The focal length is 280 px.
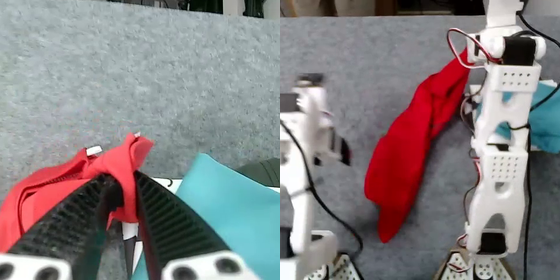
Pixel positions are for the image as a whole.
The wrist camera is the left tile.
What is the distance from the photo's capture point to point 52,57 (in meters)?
0.316

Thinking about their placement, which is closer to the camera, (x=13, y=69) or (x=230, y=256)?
(x=230, y=256)

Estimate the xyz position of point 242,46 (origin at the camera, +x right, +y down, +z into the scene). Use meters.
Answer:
(0.118, -0.108, 0.320)

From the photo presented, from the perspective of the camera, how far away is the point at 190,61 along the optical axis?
0.315 metres

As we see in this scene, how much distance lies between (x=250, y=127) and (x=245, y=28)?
0.122 metres

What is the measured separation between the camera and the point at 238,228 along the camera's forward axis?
23.9 cm

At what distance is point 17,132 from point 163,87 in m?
0.164

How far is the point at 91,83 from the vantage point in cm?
30.9

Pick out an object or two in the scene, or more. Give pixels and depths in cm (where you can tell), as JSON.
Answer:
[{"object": "teal shirt", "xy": [238, 229], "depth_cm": 23.8}, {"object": "red shirt", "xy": [112, 168]}]

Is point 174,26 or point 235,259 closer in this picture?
point 235,259

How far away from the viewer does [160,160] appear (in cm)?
28.9

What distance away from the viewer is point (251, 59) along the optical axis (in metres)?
0.316

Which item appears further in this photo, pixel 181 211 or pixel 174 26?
pixel 174 26

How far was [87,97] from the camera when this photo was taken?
0.305 m

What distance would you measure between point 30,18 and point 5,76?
0.251ft

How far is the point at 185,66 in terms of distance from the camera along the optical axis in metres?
0.313

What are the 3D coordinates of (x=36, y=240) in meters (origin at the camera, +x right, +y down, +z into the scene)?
(-0.032, 0.032, 0.089)

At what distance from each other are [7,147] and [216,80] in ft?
0.774
